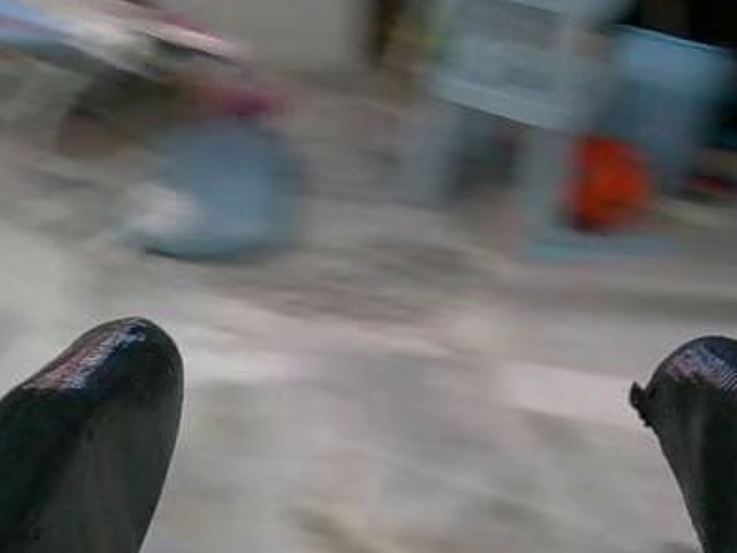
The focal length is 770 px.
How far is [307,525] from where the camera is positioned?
95.5 centimetres

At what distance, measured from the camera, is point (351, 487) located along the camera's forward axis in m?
1.01

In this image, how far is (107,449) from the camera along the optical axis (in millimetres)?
76

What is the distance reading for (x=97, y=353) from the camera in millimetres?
85

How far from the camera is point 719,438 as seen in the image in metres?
0.09

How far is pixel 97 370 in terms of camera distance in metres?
0.08

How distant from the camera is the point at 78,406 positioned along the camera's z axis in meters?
0.07

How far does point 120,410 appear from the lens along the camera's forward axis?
7.9cm

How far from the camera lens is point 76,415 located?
0.07 metres
